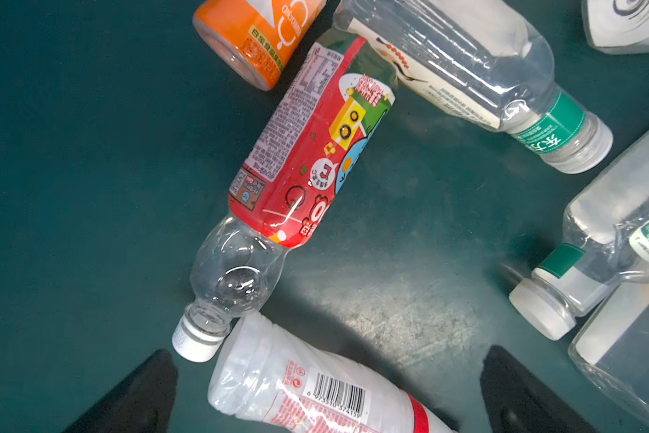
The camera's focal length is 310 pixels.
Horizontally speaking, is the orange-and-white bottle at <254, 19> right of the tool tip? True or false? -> False.
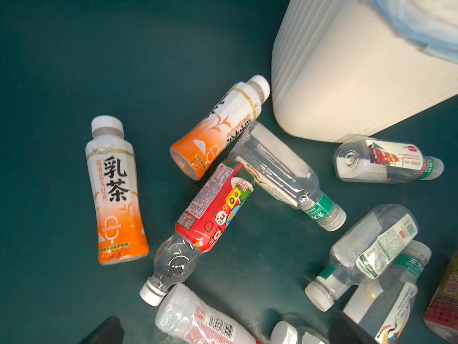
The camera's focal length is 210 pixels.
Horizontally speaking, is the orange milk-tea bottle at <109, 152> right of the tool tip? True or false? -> False.
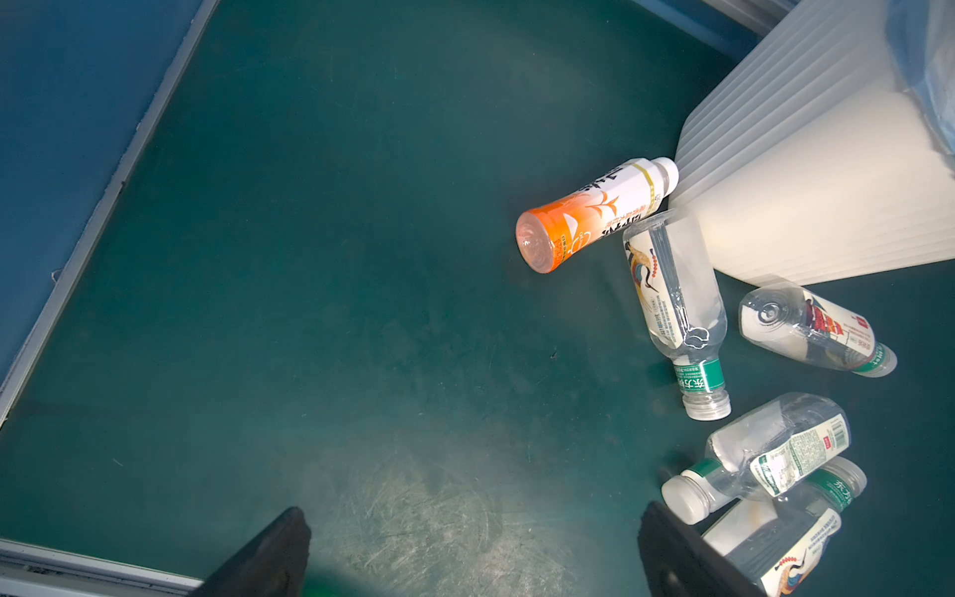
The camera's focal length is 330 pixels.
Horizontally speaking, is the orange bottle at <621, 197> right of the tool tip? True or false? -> True.
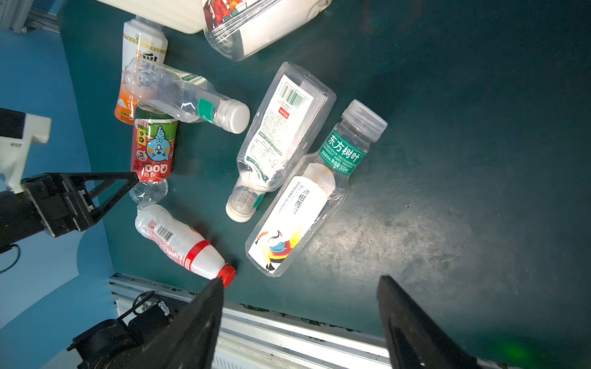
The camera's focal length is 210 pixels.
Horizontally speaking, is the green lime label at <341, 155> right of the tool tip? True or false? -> True.
